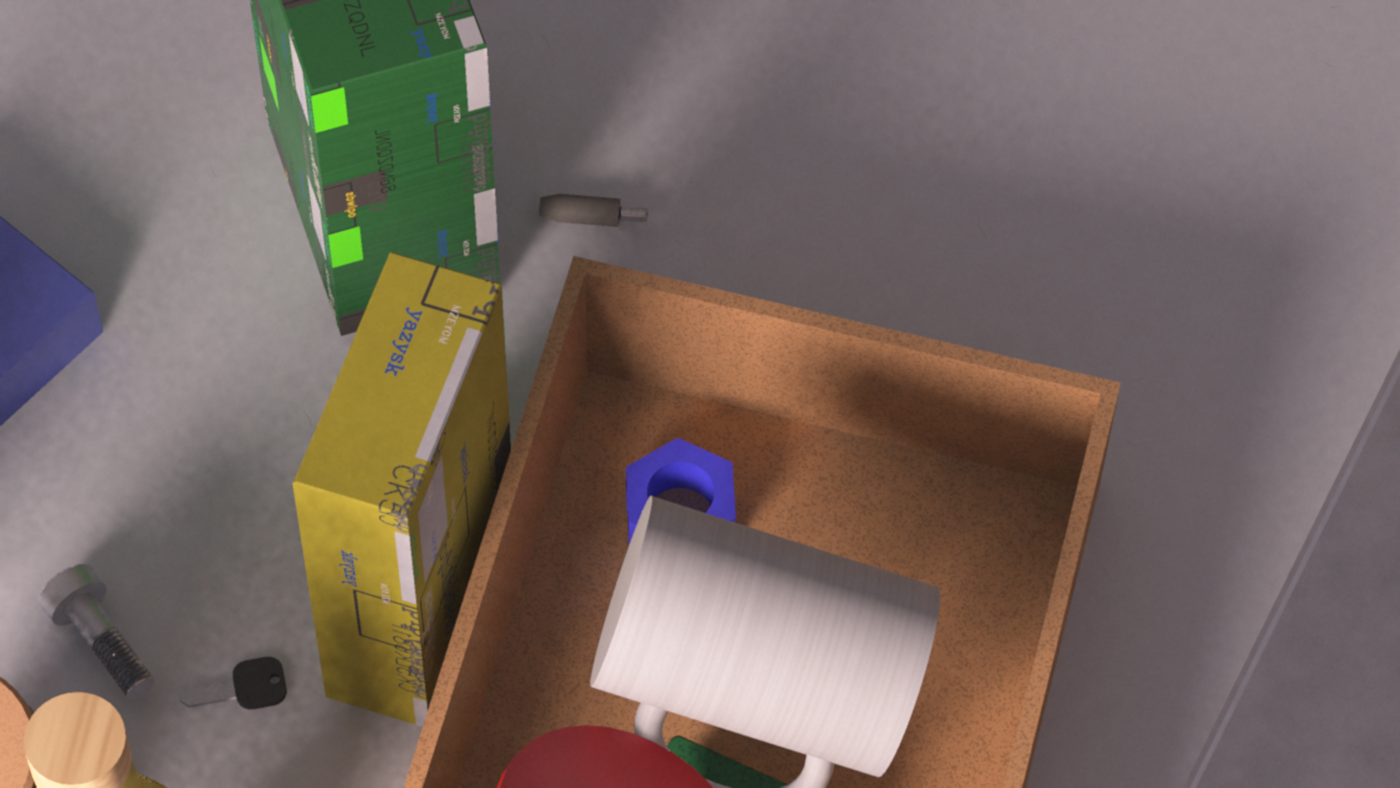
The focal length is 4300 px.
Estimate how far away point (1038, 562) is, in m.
1.560
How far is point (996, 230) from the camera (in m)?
1.631
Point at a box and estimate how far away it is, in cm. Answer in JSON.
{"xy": [381, 136], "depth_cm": 149.5}
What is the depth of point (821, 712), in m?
1.421
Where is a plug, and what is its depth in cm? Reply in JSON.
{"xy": [589, 210], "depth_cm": 162.1}
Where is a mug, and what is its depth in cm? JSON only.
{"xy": [765, 640], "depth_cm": 141.4}
